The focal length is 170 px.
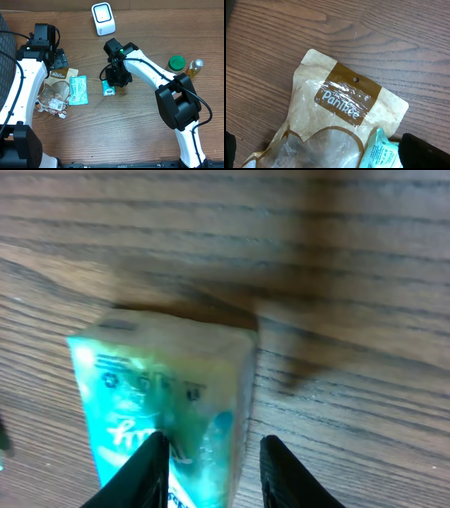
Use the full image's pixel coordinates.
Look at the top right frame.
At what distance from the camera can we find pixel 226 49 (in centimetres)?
25.0

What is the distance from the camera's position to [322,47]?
248 millimetres

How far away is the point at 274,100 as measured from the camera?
0.249 m

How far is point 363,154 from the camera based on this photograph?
0.757 feet

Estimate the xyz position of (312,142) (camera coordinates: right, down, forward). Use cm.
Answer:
(-3.3, 7.4, 21.8)

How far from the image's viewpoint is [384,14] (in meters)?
0.247

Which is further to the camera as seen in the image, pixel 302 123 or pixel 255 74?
pixel 255 74

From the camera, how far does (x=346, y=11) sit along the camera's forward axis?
247 millimetres

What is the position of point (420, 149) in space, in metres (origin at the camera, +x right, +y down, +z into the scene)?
(0.037, 0.030, 0.083)

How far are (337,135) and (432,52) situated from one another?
6.59 inches

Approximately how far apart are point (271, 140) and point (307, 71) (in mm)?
119

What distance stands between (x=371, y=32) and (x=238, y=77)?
8.20 inches

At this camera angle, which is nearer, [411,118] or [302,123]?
[302,123]

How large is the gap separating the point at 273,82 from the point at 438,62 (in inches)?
9.00

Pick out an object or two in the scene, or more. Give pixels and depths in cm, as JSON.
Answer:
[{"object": "tan Panitee pouch", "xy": [347, 98], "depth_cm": 22.7}]

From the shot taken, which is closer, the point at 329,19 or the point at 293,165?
the point at 293,165

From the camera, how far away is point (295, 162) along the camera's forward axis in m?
0.210

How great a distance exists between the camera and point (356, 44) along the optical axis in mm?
247
